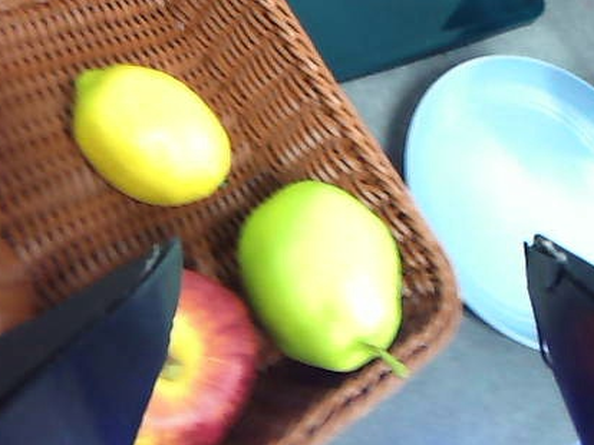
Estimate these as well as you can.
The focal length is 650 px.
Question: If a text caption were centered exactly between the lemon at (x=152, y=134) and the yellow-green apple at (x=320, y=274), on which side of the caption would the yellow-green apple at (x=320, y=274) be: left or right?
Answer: right

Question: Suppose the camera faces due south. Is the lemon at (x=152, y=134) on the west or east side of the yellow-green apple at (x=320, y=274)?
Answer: east

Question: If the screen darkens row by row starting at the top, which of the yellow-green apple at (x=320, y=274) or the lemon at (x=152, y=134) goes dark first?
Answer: the lemon

